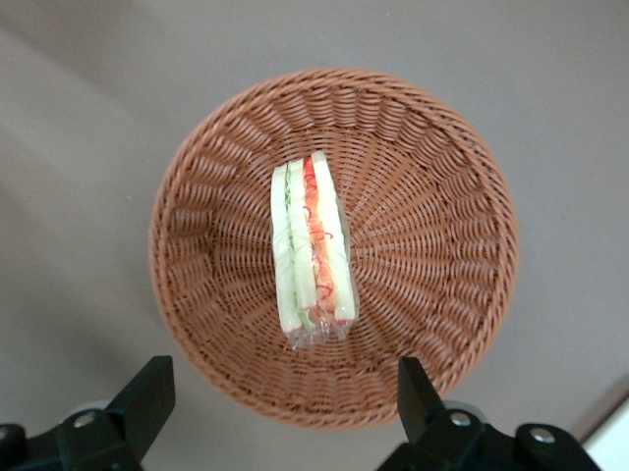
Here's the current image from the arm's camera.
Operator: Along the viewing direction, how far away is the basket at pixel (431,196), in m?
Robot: Approximately 0.334 m
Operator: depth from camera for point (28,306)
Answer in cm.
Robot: Approximately 36.3 cm
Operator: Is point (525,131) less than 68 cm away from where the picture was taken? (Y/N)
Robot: Y
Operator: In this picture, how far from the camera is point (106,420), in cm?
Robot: Approximately 10.6 cm
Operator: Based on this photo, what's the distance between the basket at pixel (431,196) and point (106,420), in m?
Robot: Approximately 0.292 m
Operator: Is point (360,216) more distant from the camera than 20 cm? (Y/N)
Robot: Y
